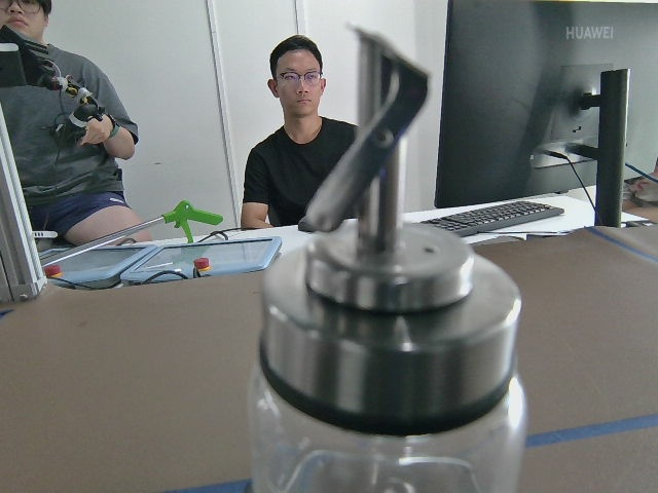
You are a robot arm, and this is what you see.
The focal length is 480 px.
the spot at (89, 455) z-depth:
32.1 centimetres
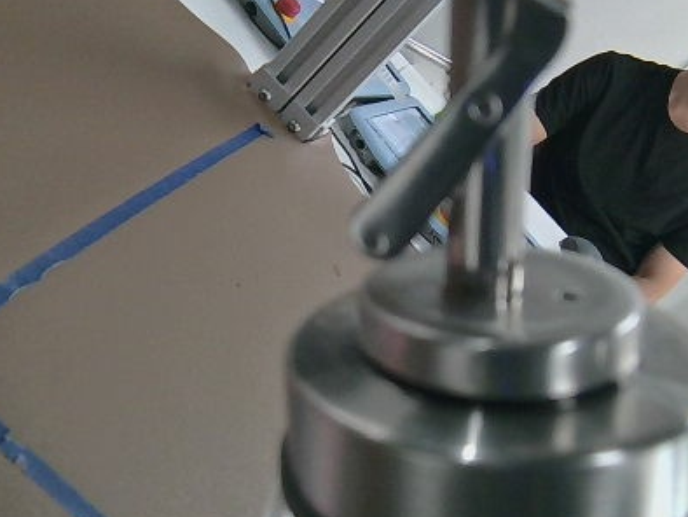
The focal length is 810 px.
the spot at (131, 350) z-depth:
40.6 centimetres
